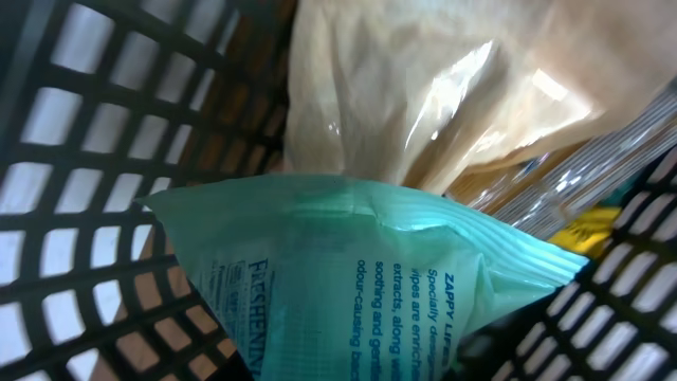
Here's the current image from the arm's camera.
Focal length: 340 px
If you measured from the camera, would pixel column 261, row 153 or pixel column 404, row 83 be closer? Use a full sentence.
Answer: For pixel column 261, row 153 versus pixel column 404, row 83, closer to the camera is pixel column 404, row 83.
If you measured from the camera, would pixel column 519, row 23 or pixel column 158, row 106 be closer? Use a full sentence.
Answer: For pixel column 519, row 23 versus pixel column 158, row 106, closer to the camera is pixel column 519, row 23.
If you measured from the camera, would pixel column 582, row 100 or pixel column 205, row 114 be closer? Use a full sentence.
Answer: For pixel column 582, row 100 versus pixel column 205, row 114, closer to the camera is pixel column 582, row 100.
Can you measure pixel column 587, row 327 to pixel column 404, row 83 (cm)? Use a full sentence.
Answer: Measured point to point, pixel column 587, row 327 and pixel column 404, row 83 are 17.3cm apart.
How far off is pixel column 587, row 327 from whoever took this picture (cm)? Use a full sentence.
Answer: From the viewpoint of this photo, pixel column 587, row 327 is 19.4cm away.
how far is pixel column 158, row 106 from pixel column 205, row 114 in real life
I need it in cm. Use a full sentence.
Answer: The real-world distance between pixel column 205, row 114 and pixel column 158, row 106 is approximately 3.1cm.
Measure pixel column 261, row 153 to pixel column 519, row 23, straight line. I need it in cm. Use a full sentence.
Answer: The real-world distance between pixel column 261, row 153 and pixel column 519, row 23 is approximately 19.3cm.
